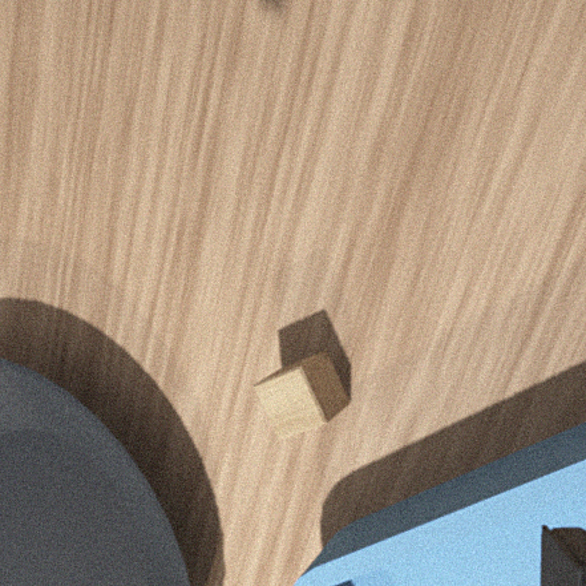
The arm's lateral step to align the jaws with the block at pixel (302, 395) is 0.9 cm to the right.
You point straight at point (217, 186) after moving 2.0 cm to the left and 8.0 cm up.
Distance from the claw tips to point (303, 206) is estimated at 13.3 cm.
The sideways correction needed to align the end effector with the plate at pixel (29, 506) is 11.7 cm to the left.
